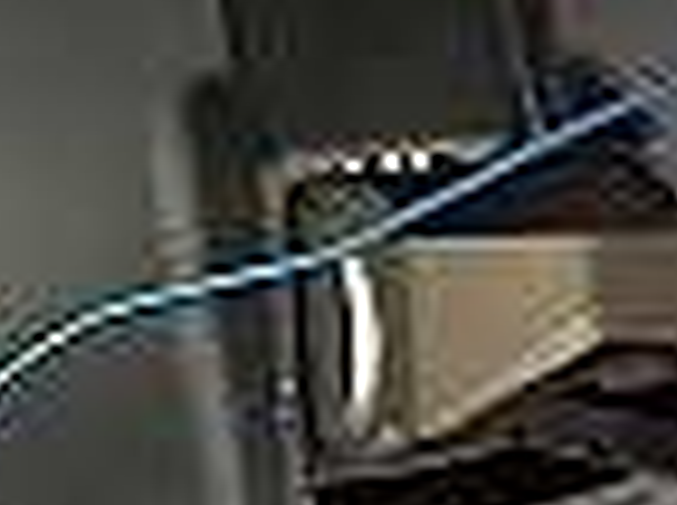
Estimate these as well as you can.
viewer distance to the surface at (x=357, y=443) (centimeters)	36.3
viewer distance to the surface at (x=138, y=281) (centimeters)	40.2
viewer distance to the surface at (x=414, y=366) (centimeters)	34.0
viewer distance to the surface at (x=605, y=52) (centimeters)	53.2
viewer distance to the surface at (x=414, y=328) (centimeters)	33.9
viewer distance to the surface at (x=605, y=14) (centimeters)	53.4
